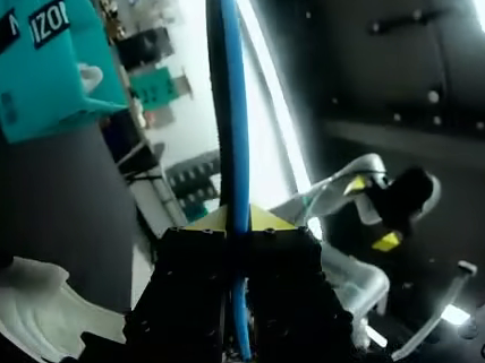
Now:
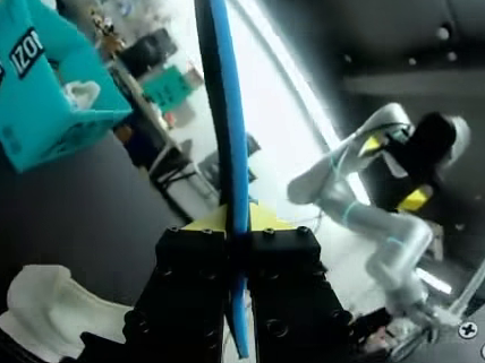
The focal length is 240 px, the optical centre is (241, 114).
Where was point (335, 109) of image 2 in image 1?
[311, 148]
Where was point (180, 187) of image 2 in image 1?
[142, 187]
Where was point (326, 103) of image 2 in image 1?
[304, 139]
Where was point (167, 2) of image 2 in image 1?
[174, 4]
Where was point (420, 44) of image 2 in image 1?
[409, 102]
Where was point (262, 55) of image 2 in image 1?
[252, 79]
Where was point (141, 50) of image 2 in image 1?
[138, 43]
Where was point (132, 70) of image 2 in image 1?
[124, 61]
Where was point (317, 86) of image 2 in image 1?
[299, 121]
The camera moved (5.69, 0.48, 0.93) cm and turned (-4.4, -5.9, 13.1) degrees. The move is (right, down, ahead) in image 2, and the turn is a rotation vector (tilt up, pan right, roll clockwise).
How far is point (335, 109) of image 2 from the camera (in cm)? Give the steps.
Match in image 1: (311, 148)
Lens distortion: too large to triangulate
Estimated depth ≈ 346.1 cm
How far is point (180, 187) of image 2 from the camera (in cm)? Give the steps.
Match in image 1: (142, 187)
Lens distortion: too large to triangulate
Estimated depth ≈ 312.4 cm
